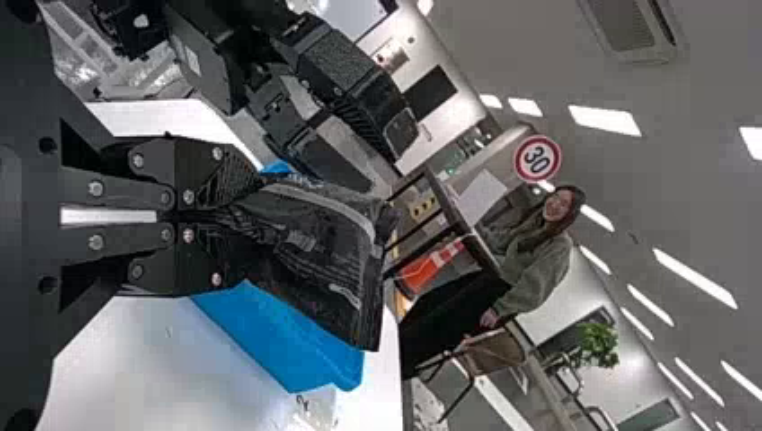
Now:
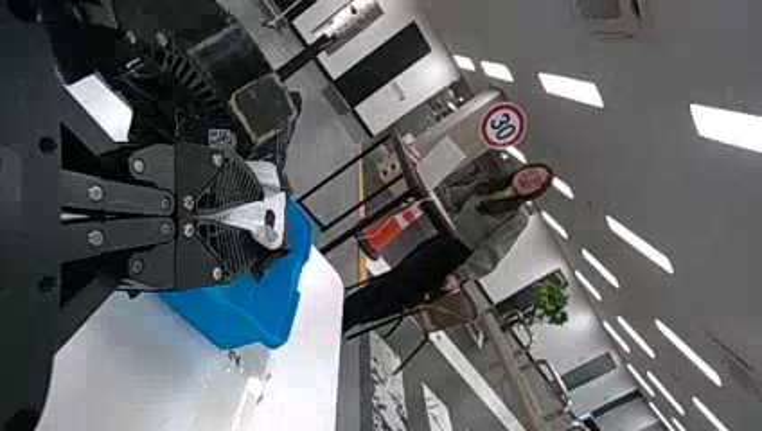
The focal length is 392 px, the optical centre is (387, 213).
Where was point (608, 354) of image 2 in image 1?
[667, 401]
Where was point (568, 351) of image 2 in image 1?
[622, 397]
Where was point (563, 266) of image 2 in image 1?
[608, 304]
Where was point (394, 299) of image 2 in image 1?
[433, 339]
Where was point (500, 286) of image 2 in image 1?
[540, 326]
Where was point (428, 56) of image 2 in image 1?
[454, 97]
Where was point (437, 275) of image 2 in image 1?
[482, 314]
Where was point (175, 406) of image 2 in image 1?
out of view
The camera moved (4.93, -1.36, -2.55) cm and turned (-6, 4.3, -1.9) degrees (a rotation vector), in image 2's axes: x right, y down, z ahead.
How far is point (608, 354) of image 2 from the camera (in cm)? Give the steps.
Match in image 1: (667, 401)
Lens distortion: small
Corrected for the turn = (667, 401) rotated by (6, -4.3, 1.9) degrees = (609, 353)
Parallax in x = 609 − 608 = 1 px, too small to triangulate
Estimated depth ≈ 893.5 cm
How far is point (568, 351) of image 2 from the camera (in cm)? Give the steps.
Match in image 1: (622, 397)
Lens distortion: small
Corrected for the turn = (622, 397) rotated by (6, -4.3, 1.9) degrees = (570, 350)
Parallax in x = 570 − 568 = 2 px, too small to triangulate
Estimated depth ≈ 886.8 cm
